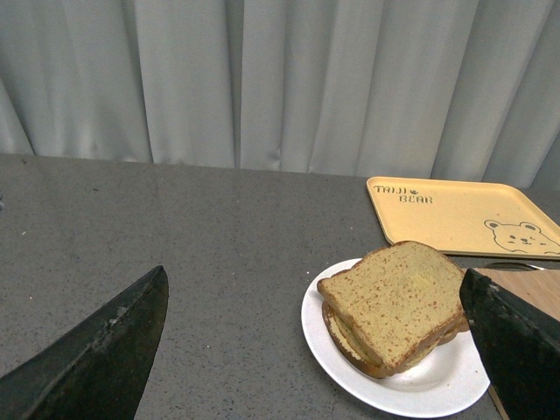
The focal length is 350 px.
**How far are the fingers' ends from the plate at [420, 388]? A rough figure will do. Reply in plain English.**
The distance from the fingertips to the plate at [420, 388] is 30 centimeters.

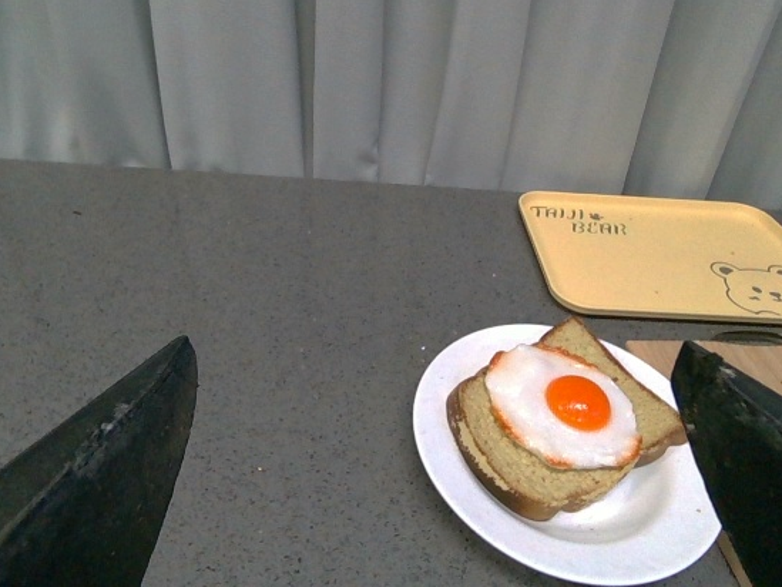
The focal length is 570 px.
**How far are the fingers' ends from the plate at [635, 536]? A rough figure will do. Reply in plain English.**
The distance from the fingertips to the plate at [635, 536] is 31 centimeters.

